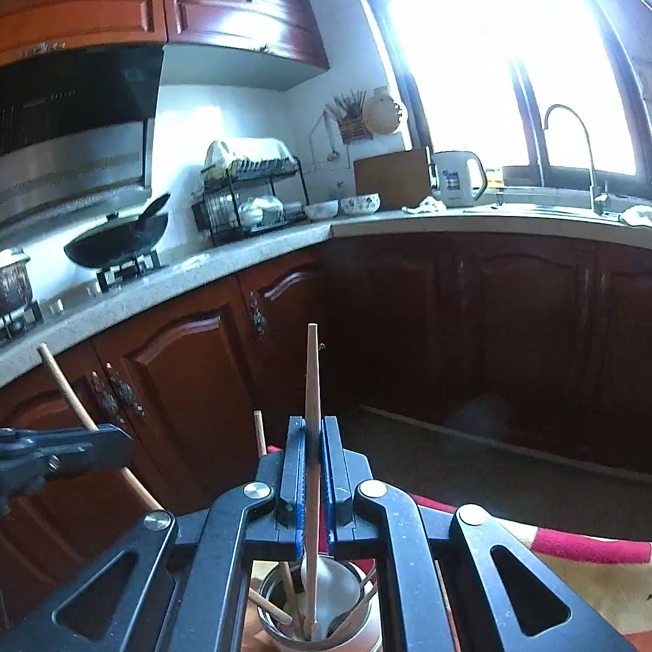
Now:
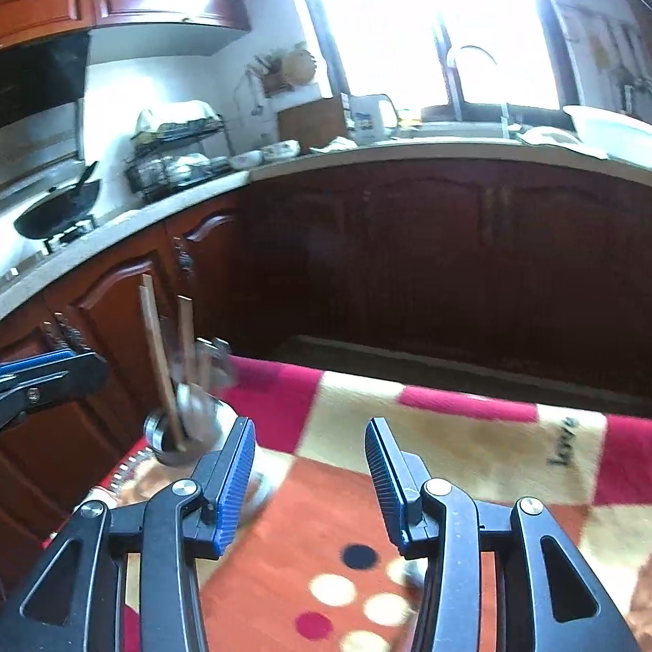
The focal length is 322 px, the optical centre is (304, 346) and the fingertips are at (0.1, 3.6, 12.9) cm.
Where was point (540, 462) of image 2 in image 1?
[642, 597]
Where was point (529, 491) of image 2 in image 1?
[627, 623]
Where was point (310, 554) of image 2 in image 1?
out of view
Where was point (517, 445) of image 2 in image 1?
[627, 583]
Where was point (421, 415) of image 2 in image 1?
[555, 560]
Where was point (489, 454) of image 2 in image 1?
[604, 594]
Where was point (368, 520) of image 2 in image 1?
out of view
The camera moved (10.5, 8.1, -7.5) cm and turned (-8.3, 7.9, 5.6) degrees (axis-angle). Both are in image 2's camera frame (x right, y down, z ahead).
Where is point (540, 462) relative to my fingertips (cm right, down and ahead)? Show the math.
Same point in image 1: (642, 597)
Lens distortion: too large to triangulate
Depth ≈ 23.9 cm
Right of the camera ≈ 23.3 cm
Down from the camera ≈ 11.5 cm
Offset = (right, down, depth) − fingertips = (23.3, 11.5, 23.9) − (0.1, 3.6, 12.9) = (23.2, 7.9, 11.0) cm
Between the fingers? no
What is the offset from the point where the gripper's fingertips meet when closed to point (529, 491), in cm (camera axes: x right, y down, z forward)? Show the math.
Same point in image 1: (627, 623)
Lens distortion: too large to triangulate
Depth ≈ 23.2 cm
Right of the camera ≈ 21.8 cm
Down from the camera ≈ 14.2 cm
Offset = (right, down, depth) − fingertips = (21.8, 14.2, 23.2) − (0.1, 3.6, 12.9) = (21.7, 10.6, 10.3) cm
Between the fingers? no
